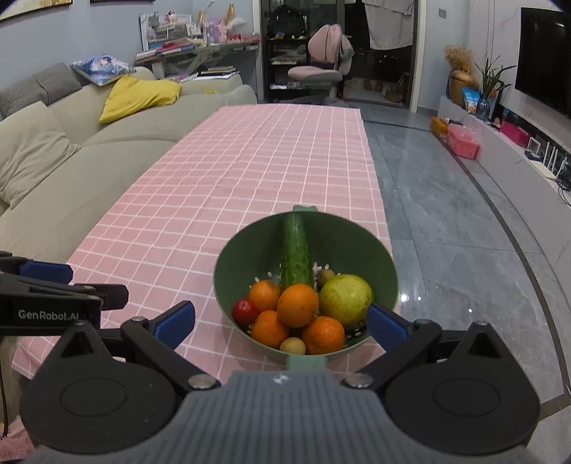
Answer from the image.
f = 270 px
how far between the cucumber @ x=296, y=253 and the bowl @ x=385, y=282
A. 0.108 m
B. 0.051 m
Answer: A
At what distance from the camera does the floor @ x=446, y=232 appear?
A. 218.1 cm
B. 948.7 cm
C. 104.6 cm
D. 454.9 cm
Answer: C
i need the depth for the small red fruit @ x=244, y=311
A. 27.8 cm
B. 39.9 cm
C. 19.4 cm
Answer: A
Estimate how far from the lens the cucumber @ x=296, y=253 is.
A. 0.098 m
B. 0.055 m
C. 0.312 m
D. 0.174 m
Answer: C
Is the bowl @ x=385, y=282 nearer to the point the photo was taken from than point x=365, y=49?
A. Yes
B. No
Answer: A
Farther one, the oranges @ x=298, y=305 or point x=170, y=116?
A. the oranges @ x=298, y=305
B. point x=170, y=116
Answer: B
